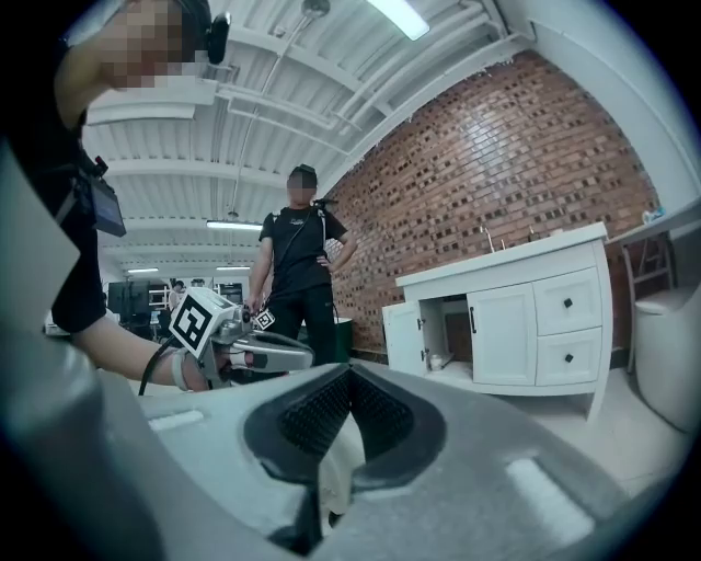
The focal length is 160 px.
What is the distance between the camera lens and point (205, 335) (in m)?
0.15

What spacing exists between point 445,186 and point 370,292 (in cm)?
122.4

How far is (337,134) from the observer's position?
1826 mm

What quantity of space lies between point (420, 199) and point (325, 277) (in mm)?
1075

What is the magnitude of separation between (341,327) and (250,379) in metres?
1.72

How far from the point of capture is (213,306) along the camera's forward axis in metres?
0.17

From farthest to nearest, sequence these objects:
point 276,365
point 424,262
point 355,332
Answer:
point 355,332 → point 424,262 → point 276,365

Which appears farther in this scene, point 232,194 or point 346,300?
point 232,194

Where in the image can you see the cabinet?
(516,317)

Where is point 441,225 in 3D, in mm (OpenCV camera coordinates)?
(707, -432, 1176)

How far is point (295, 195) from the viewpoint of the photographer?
0.94 m

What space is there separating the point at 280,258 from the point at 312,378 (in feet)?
3.02

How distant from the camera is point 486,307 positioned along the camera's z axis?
0.60 m

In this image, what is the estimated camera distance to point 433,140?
3.737 feet

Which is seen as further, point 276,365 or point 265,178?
point 265,178

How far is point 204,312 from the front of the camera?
0.16 m

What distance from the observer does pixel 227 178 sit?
186.7cm

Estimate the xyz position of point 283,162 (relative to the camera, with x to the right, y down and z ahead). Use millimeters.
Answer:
(-1052, -1800, 2125)
